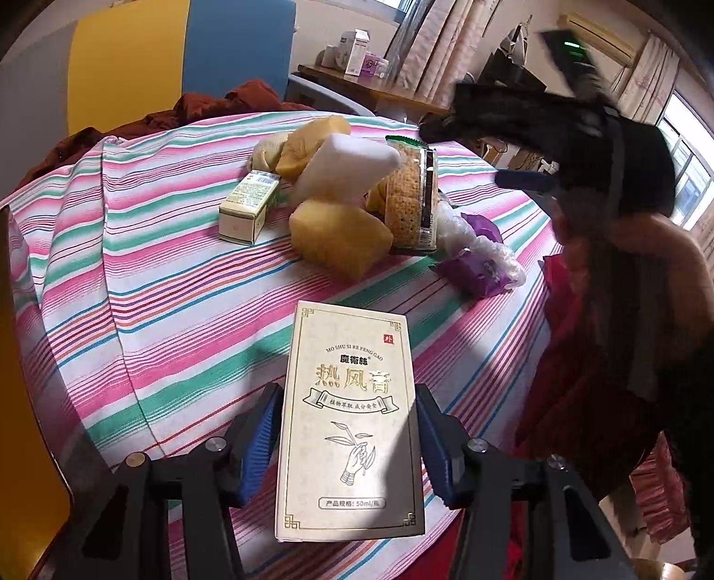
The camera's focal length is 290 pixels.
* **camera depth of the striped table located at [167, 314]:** 0.148 metres.
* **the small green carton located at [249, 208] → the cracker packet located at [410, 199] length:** 0.135 metres.
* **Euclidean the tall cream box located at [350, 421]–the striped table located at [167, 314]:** 0.132 metres.
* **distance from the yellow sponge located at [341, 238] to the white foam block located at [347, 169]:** 0.052 metres.
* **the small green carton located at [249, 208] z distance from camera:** 0.194 metres.
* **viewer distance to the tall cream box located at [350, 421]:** 0.093 metres.
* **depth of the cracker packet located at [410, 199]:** 0.239 metres.
